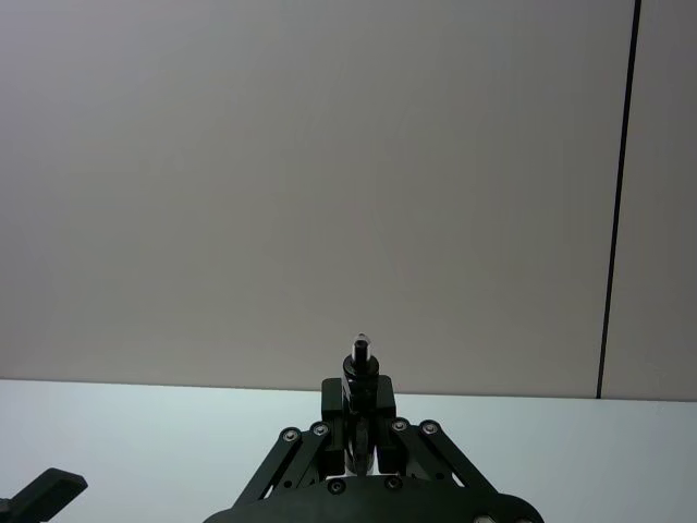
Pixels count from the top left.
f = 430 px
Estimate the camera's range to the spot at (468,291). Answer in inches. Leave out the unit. 18.6
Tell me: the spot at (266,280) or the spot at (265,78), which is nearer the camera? spot at (265,78)
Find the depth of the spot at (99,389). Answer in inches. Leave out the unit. 28.5
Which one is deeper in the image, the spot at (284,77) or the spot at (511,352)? spot at (511,352)
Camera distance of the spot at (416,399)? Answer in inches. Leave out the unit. 22.1
